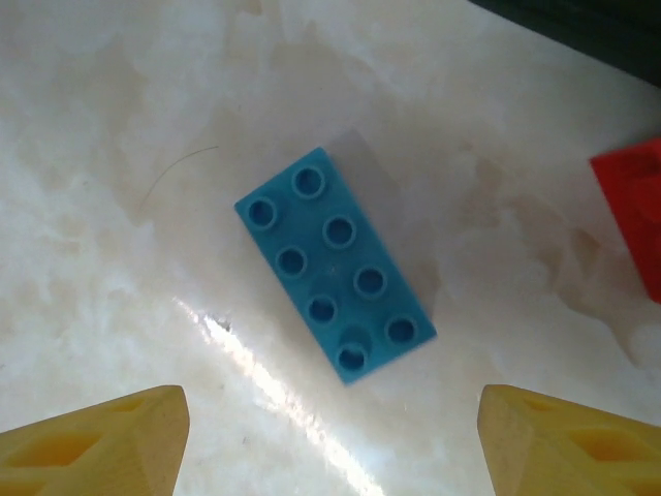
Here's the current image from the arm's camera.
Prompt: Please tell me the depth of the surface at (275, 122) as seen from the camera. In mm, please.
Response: ~135 mm

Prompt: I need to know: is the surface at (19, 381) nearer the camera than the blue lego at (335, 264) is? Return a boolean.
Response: false

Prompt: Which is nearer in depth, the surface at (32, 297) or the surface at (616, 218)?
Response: the surface at (616, 218)

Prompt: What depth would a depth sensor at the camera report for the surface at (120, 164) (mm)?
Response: ~145 mm

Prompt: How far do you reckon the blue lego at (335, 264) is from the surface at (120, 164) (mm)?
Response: ~89 mm

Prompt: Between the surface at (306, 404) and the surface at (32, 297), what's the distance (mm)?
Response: ~113 mm

